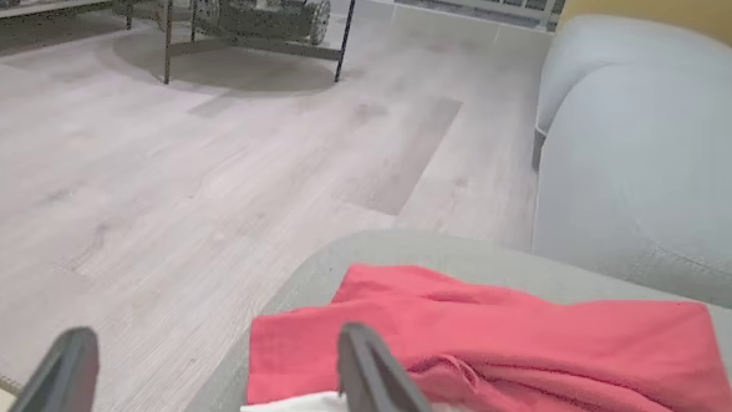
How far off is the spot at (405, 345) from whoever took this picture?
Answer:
12.3 inches
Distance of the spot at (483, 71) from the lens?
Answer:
113.7 inches
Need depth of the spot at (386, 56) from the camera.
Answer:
111.5 inches
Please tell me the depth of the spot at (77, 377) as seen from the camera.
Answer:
3.3 inches
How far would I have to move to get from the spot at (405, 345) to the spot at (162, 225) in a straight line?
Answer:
37.4 inches
